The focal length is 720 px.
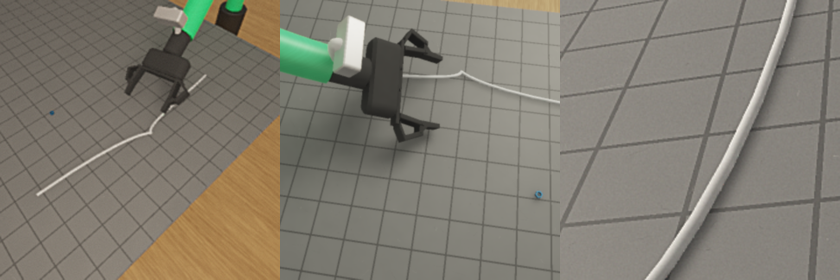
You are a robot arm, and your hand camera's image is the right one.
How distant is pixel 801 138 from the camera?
0.921 ft

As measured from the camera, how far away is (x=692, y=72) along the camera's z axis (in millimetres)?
350

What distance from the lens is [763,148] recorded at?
0.925 feet

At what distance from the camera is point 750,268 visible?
0.229 m

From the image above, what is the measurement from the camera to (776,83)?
321 millimetres

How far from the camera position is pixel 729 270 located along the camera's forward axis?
23.1cm
